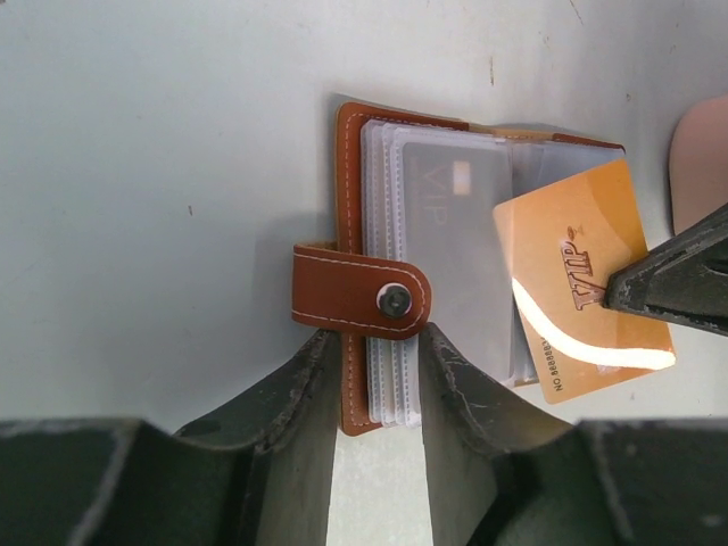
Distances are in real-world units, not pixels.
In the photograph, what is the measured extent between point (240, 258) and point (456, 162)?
0.249 feet

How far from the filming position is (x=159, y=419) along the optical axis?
126 mm

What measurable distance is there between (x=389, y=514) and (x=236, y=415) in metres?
0.12

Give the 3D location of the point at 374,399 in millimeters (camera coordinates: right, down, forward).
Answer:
(3, 39, 149)

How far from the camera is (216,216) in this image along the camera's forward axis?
0.13 m

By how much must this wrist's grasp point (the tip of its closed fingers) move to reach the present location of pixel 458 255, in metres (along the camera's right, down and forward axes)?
(0.027, -0.024, 0.013)

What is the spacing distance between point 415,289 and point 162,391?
71 millimetres

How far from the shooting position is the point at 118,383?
0.394 feet

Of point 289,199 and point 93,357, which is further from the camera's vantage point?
point 289,199

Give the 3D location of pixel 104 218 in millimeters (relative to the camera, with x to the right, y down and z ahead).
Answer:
(-61, -13, 116)

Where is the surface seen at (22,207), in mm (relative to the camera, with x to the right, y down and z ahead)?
(-74, -14, 107)

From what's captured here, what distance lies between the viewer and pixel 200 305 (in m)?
0.13

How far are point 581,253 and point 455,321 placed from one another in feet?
0.19

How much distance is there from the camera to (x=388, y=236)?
0.15 metres

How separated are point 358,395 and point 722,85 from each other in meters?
0.33

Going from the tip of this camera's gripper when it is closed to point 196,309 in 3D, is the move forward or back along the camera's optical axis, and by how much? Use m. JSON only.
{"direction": "back", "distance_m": 0.020}

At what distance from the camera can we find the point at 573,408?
0.23 m

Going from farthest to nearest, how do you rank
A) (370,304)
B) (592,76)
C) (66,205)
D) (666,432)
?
1. (592,76)
2. (370,304)
3. (66,205)
4. (666,432)

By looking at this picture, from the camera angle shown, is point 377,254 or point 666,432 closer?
point 666,432

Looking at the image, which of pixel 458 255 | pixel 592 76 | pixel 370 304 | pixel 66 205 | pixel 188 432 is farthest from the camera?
pixel 592 76

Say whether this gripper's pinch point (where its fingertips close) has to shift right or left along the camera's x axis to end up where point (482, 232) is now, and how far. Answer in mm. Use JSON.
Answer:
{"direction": "right", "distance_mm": 37}

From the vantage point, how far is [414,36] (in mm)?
165

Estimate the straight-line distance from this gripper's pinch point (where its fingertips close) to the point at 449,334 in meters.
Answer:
0.03

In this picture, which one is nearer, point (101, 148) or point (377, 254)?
point (101, 148)

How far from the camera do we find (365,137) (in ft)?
0.48

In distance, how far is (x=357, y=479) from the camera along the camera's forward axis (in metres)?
0.16
